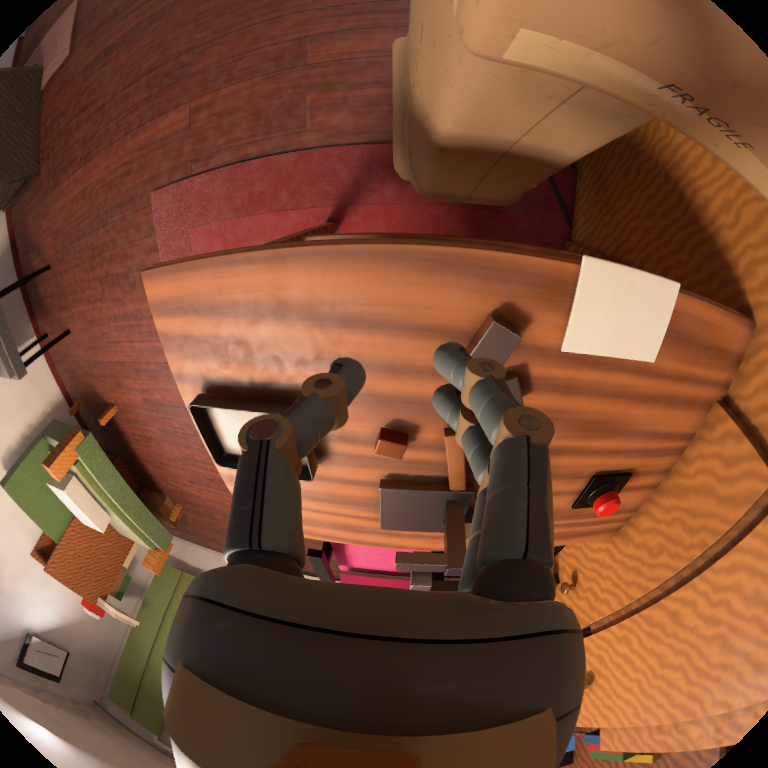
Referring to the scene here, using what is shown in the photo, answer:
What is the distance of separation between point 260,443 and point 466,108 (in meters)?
0.323

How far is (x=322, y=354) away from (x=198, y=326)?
0.504ft

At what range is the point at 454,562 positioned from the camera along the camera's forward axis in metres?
0.314

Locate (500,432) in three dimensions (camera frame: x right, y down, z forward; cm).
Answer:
(3.0, 1.3, 7.4)

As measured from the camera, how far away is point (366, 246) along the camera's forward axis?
23.9 cm

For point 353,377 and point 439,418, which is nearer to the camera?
point 353,377

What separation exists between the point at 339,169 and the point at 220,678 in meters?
1.032

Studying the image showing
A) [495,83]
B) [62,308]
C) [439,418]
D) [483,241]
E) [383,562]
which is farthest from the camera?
[62,308]

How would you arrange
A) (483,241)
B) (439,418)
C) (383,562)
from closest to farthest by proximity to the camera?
(439,418), (483,241), (383,562)

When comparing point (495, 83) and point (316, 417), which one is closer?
point (316, 417)

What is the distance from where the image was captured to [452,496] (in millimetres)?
387

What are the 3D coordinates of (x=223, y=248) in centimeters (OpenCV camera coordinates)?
(-59.2, -50.0, 93.8)

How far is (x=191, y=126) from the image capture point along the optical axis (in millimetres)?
671

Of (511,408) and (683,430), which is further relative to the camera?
(683,430)

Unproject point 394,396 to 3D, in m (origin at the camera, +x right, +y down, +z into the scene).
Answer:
(0.011, 0.013, 0.326)

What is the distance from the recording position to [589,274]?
22.0cm

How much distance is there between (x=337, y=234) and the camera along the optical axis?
0.604 m

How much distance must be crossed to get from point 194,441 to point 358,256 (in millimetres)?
1886

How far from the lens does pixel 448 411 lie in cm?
11.4

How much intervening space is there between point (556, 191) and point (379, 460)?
95.4cm

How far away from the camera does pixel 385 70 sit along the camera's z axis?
1.888ft

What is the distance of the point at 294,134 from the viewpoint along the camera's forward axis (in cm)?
71.9

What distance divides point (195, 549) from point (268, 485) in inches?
162.66
